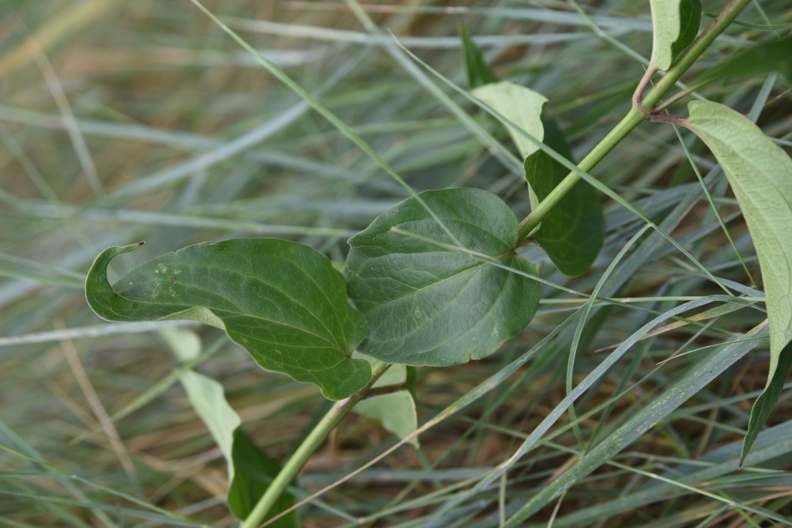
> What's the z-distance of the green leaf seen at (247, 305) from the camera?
0.245 m
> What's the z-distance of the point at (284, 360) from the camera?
0.244 m
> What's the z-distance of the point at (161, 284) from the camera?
0.236 m
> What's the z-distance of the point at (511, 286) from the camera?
0.246 m
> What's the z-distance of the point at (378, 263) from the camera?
0.250 m
